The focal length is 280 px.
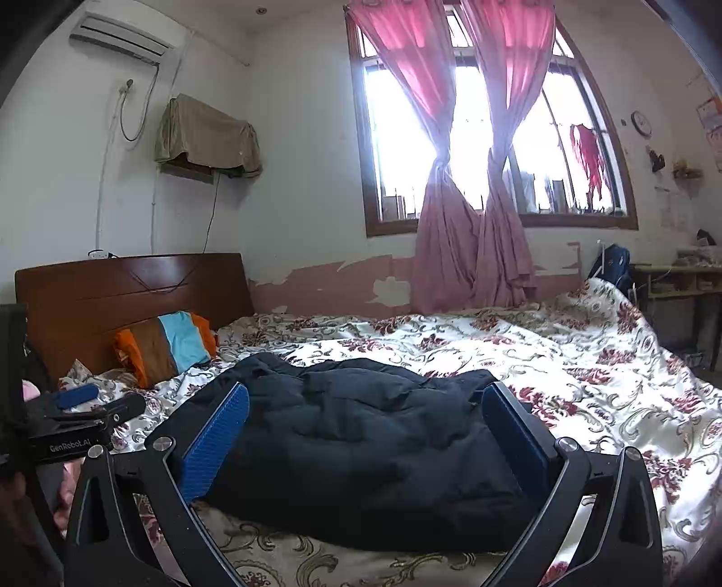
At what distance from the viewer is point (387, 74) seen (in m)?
1.394

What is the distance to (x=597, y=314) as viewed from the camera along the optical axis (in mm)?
928

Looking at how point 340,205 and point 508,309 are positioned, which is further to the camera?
point 340,205

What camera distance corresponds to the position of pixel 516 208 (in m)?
1.322

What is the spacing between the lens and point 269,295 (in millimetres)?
1858

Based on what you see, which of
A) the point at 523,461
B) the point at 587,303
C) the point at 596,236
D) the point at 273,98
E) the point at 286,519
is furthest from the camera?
the point at 273,98

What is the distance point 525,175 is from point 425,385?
149.9 centimetres

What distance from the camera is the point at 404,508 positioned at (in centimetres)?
21.4

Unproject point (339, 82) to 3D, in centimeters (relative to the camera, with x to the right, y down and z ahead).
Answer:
(-17.4, -157.9, 149.1)

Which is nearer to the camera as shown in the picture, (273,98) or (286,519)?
(286,519)

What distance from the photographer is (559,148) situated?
120.4 cm

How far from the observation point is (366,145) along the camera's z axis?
4.977 feet

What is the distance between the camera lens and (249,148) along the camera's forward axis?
166.6cm

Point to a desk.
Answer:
(677,275)

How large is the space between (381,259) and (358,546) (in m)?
1.483

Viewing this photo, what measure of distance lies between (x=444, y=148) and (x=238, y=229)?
1.509 m

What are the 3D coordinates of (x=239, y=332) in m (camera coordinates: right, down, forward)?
(-0.693, 0.138, 1.452)

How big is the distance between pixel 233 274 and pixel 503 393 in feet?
6.189
